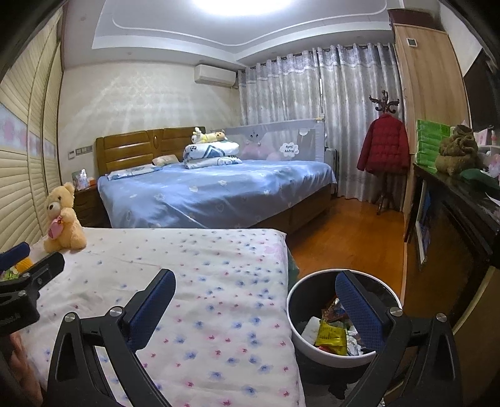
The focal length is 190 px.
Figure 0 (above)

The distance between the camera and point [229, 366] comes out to 16 centimetres.
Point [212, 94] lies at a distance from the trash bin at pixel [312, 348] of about 361 centimetres.
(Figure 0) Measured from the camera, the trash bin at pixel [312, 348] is 19 centimetres away.
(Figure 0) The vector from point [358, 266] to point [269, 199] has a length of 71 centimetres.
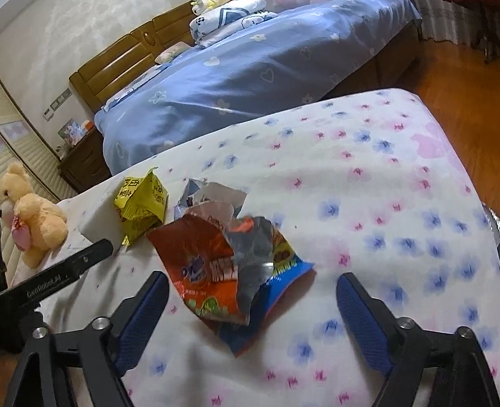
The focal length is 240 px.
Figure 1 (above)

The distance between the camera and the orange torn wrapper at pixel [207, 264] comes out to 11 centimetres.
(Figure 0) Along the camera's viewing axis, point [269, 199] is 105 centimetres out.
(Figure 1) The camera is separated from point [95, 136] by 173 centimetres.
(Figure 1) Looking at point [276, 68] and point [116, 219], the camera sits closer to point [116, 219].
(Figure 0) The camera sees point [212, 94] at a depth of 287 centimetres.
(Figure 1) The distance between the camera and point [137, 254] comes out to 21 centimetres.
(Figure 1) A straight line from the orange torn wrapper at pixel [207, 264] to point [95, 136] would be 219 centimetres long.
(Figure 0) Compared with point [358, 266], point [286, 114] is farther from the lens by 162 centimetres.
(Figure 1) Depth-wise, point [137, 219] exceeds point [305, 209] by 6 centimetres.
